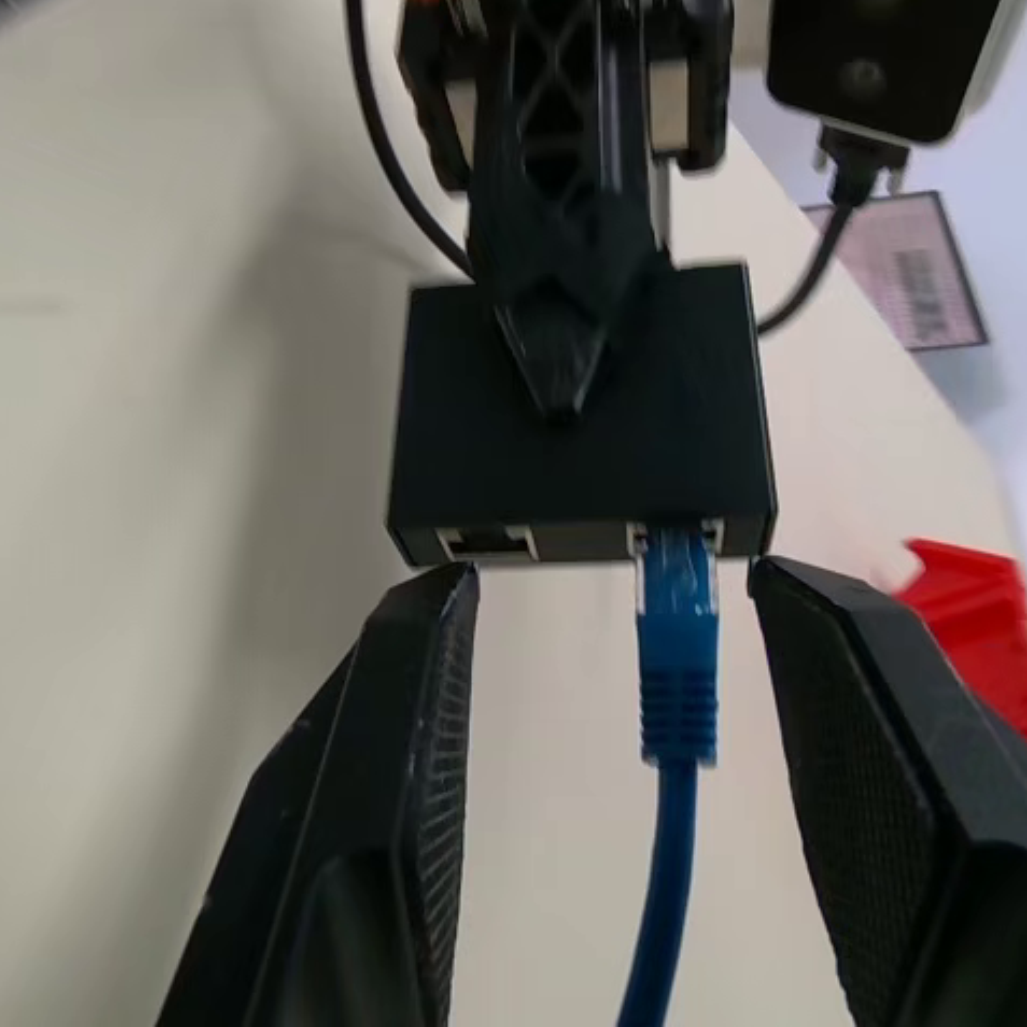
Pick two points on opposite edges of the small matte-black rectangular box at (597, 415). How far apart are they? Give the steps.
True span ≈ 5.2 cm
Edges: (400, 422), (763, 410)
Apparent span = √((763 − 400)² + (422 − 410)²) = 363 px
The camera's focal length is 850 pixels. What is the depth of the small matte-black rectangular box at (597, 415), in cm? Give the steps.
Distance from the camera = focal length × true span / apparent span = 850 × 5.2 / 363 = 12.2 cm
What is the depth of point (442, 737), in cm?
7.2
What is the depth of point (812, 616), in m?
0.080
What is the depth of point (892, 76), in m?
0.148
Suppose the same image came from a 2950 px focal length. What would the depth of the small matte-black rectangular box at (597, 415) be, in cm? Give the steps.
Distance from the camera = focal length × true span / apparent span = 2950 × 5.2 / 363 = 42.3 cm
